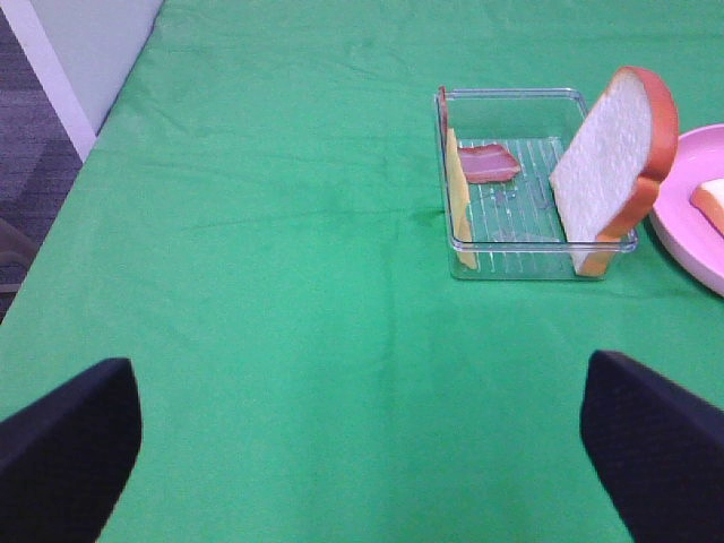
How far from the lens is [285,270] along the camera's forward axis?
0.45m

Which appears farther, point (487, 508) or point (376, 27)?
point (376, 27)

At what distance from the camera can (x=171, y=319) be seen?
42.2 centimetres

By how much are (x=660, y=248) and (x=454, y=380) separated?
0.699 ft

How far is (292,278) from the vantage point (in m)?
0.44

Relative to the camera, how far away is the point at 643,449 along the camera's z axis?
100mm

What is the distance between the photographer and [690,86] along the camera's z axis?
1.962 feet

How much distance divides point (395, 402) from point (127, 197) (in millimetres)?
305

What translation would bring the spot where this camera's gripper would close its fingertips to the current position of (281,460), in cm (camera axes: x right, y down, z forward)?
(-5.0, 10.3, 23.3)

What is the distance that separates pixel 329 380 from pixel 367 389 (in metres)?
0.03

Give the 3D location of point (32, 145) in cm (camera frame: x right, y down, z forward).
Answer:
(-90.0, -27.8, 154.9)

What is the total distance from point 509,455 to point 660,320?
0.16 meters

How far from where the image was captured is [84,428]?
98mm

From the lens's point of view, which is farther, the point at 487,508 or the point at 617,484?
the point at 487,508

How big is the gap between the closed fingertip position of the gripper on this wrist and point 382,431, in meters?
0.26

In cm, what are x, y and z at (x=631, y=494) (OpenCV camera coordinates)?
(5.0, 4.6, 10.4)

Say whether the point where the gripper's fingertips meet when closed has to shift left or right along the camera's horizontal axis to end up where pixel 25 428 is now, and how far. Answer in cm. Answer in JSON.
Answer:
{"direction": "left", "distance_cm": 5.2}

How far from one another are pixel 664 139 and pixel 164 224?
0.39m

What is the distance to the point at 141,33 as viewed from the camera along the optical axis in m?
0.66

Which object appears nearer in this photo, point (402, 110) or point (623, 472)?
point (623, 472)

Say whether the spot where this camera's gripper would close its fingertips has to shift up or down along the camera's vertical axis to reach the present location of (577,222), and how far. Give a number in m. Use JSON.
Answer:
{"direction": "up", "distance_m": 0.051}

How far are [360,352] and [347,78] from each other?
13.48 inches

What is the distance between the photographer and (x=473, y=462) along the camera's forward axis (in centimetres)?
35.1

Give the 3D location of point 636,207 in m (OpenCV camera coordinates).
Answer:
(0.186, -0.026, 0.378)

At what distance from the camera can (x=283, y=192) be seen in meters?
0.51

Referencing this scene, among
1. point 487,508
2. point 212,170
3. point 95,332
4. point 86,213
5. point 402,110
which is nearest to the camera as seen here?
point 487,508

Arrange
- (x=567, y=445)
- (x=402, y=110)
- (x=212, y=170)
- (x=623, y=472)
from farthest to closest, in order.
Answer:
(x=402, y=110) > (x=212, y=170) > (x=567, y=445) > (x=623, y=472)
